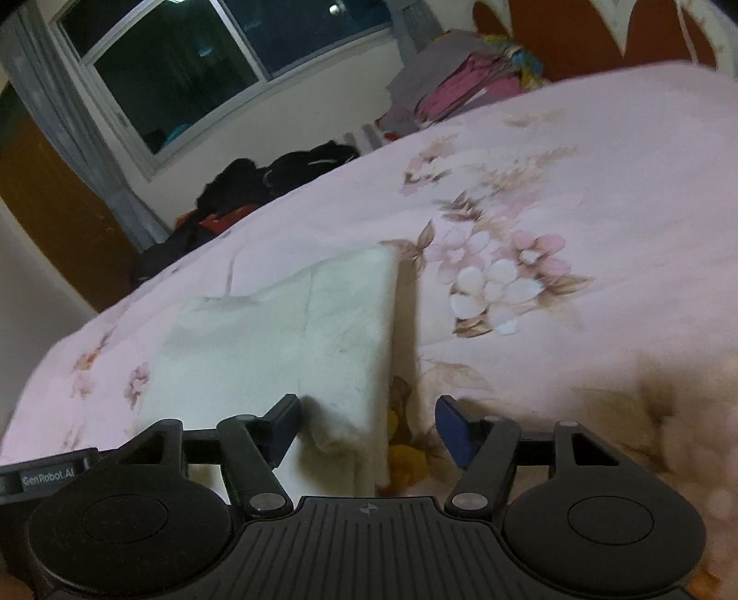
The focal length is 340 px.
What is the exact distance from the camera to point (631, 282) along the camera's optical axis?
159mm

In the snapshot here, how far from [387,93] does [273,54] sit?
0.643 m

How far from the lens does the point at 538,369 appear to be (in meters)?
0.158

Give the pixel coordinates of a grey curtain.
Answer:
(69, 139)

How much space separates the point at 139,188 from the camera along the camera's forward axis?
63.73 inches

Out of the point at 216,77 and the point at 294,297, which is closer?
the point at 294,297

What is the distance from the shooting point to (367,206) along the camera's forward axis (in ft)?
1.112

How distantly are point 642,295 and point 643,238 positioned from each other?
52 mm

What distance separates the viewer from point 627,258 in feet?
0.555

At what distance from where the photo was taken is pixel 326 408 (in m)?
0.142

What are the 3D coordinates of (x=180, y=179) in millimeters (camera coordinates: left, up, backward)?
(1083, 817, -1656)

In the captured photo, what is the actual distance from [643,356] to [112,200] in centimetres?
224.7

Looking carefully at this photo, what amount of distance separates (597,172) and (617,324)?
163 millimetres

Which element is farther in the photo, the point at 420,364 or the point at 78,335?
the point at 78,335

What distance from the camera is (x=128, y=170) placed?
1.532m

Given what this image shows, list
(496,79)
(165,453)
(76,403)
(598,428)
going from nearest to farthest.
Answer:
(165,453)
(598,428)
(76,403)
(496,79)

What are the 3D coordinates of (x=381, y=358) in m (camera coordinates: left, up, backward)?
(-0.006, -0.018, -0.170)

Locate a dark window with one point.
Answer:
[208,60]

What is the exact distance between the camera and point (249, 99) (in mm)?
1473
